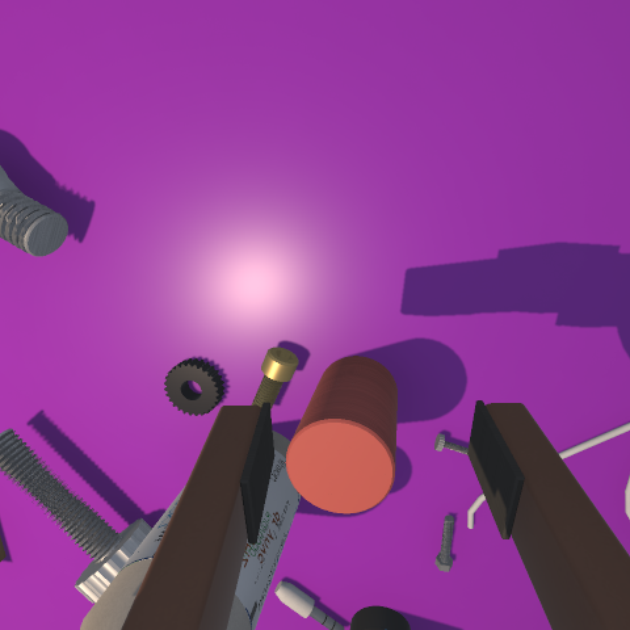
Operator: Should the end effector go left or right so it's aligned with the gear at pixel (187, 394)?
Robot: Left
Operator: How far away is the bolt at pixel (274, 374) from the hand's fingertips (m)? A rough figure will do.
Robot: 0.10m
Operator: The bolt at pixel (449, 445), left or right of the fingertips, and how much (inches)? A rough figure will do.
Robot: 2in to the right
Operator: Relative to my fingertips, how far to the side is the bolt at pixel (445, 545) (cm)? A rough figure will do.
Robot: 5cm to the right
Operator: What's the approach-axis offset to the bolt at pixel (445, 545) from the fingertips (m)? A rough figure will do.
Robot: 0.07m
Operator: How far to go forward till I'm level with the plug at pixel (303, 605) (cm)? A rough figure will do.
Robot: 7cm
